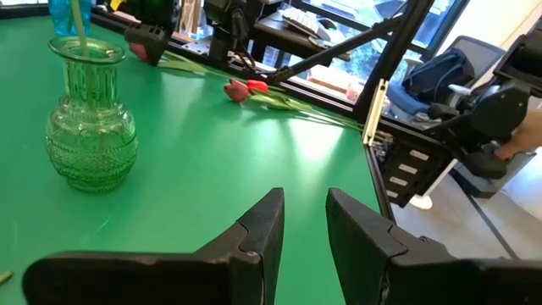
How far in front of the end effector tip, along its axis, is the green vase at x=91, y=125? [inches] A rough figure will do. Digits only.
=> 5
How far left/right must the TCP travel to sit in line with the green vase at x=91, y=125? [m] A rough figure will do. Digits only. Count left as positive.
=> +0.17
